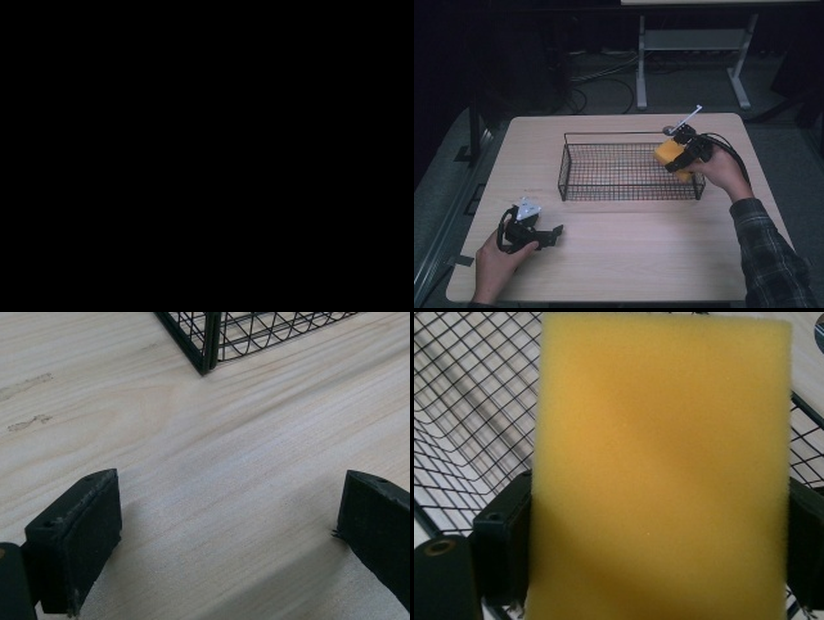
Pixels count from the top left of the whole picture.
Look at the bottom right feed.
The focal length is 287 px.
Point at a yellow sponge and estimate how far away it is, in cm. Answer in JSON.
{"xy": [660, 467], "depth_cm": 7.0}
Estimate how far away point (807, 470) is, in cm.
19.4
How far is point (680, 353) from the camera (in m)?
0.069
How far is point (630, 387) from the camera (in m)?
0.070
